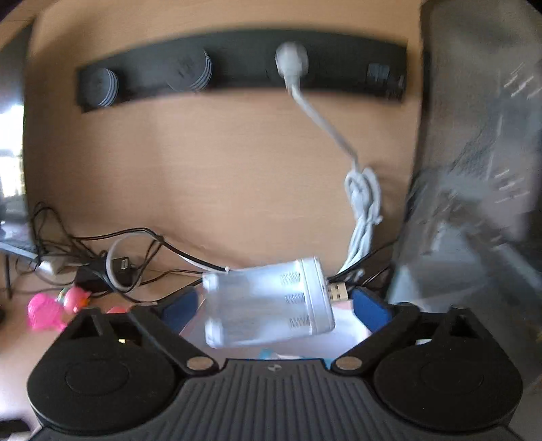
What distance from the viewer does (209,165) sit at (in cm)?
34.2

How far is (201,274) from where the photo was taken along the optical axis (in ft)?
1.384

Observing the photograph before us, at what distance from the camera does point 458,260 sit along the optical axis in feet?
0.584

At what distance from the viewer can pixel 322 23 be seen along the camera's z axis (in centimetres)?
23.3

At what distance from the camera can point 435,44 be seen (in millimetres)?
152

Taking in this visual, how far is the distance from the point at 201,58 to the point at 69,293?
0.415 m

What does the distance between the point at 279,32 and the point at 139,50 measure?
20.4cm

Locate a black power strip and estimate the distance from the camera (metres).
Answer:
(236, 68), 0.266 metres

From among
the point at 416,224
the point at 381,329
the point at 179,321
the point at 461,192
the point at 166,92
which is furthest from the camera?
the point at 166,92

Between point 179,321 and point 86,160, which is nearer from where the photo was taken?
point 179,321

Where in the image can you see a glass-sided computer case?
(480, 169)

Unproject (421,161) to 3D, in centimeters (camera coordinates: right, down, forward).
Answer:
(15.1, -7.1, 22.0)

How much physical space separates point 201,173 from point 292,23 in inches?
9.63

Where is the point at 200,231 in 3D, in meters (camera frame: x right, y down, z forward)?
(-0.116, 0.001, 0.388)

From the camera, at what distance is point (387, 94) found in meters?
0.256

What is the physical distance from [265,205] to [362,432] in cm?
33.3

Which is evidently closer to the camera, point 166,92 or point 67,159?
point 166,92

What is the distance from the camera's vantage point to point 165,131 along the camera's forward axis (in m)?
0.325

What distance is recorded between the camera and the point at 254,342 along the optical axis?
0.343 feet
